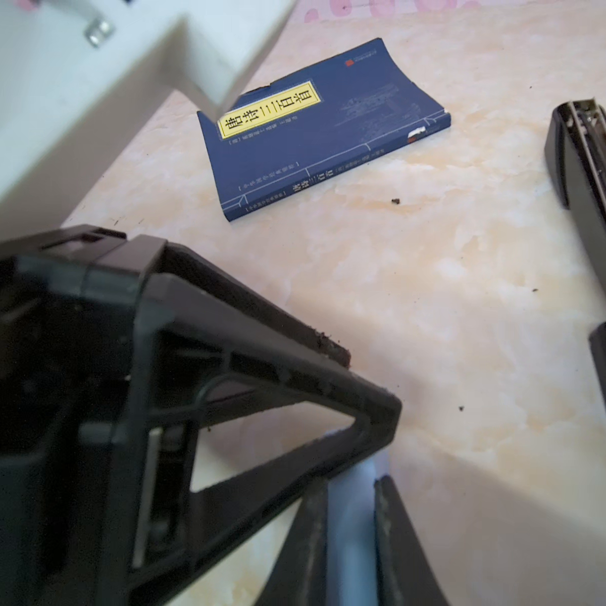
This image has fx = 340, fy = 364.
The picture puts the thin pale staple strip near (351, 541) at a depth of 84 millimetres.
